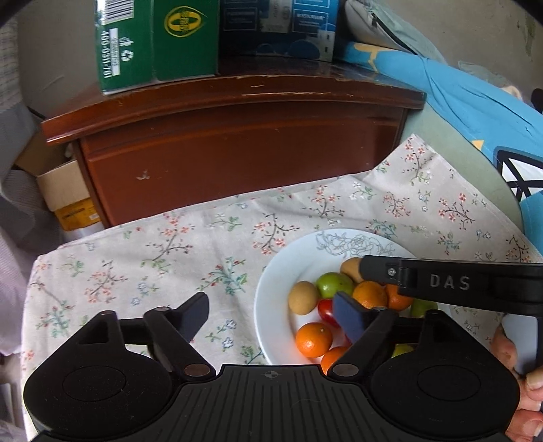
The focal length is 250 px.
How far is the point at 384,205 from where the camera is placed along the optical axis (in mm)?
342

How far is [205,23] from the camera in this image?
0.505 ft

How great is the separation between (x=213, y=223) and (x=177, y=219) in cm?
4.7

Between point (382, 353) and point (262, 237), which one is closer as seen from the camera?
point (382, 353)

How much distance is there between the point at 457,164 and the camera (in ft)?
0.909

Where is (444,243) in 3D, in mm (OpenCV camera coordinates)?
(239, 11, 293)

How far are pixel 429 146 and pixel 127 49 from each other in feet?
1.300

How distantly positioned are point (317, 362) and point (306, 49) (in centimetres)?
49.3

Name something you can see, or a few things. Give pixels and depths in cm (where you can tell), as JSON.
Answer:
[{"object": "white plate", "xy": [271, 306], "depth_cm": 21.5}, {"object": "green fruit", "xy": [334, 284], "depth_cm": 21.8}, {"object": "blue cushion", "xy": [475, 102]}, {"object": "floral cloth", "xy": [169, 255], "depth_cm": 26.1}, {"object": "brown wooden cabinet", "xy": [237, 152], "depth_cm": 27.4}, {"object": "cardboard box", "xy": [64, 193], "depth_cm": 31.0}]

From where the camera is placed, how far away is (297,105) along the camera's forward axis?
0.838ft

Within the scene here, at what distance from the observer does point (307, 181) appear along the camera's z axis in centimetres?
35.0

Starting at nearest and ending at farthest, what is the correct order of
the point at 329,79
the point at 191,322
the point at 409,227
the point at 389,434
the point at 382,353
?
1. the point at 389,434
2. the point at 382,353
3. the point at 191,322
4. the point at 329,79
5. the point at 409,227

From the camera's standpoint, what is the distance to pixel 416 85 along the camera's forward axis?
0.985ft

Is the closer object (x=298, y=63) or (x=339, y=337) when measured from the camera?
(x=339, y=337)

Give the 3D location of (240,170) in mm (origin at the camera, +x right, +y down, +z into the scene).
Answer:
(-38, -77, 294)

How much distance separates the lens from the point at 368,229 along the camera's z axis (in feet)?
0.977

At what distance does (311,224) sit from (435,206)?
0.196m

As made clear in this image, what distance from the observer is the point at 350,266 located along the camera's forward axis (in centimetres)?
23.5
